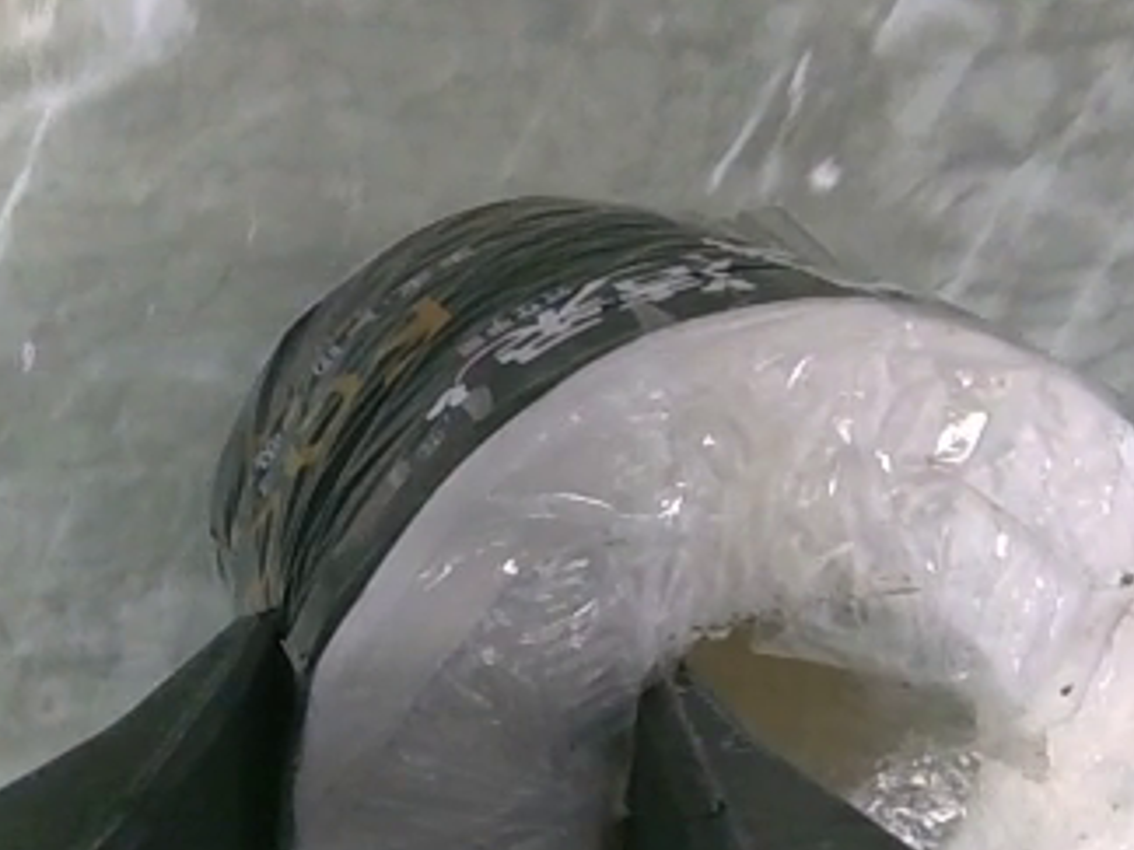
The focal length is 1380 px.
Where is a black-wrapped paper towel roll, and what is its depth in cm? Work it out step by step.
Location: (575, 449)
Edges: (285, 837), (1102, 399)
Apparent size = √((1102 − 285)² + (837 − 399)²) = 927 px
Physical size ≈ 9.0 cm
Distance from the camera = focal length × physical size / apparent size = 1380 × 9.0 / 927 = 13.4 cm
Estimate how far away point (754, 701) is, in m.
0.137
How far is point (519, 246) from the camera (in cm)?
18.3
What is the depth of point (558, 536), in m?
0.126
